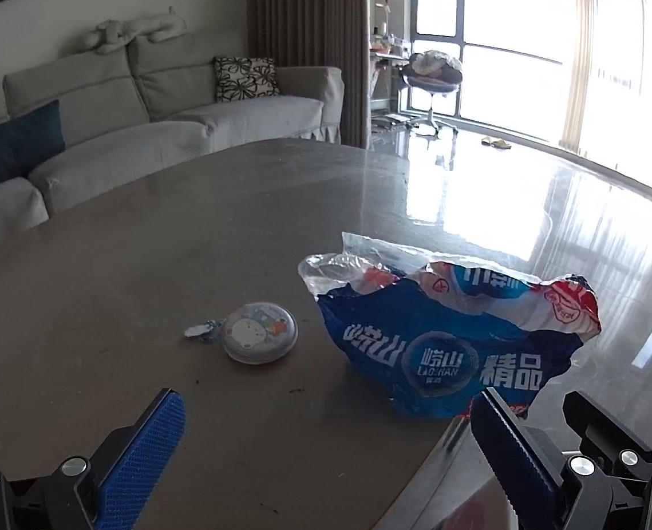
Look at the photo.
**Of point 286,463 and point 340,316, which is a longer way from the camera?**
point 340,316

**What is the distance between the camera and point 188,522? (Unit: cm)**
13.9 centimeters

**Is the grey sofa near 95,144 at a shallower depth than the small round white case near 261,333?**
no

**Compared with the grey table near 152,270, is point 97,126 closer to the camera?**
no

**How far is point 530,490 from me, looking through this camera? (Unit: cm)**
6.0 centimeters

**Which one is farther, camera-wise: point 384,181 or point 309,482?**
point 384,181

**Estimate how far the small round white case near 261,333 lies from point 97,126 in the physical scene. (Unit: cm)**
175.6 centimeters

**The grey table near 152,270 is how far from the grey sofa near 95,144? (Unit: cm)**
123.4 centimeters

